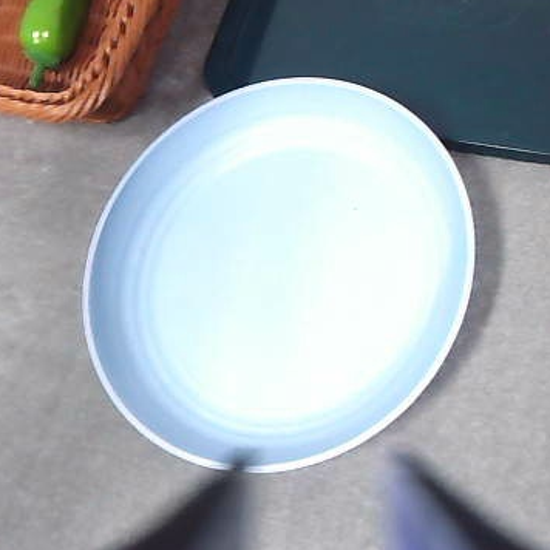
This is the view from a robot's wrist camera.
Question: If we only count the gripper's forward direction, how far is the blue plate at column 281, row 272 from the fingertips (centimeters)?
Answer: ~24.3 cm

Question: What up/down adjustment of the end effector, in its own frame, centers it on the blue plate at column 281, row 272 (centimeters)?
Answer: down by 3.0 cm

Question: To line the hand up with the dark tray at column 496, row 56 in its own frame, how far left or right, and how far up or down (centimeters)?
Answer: right by 8.7 cm and up by 7.4 cm

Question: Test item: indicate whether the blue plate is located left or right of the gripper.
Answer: left

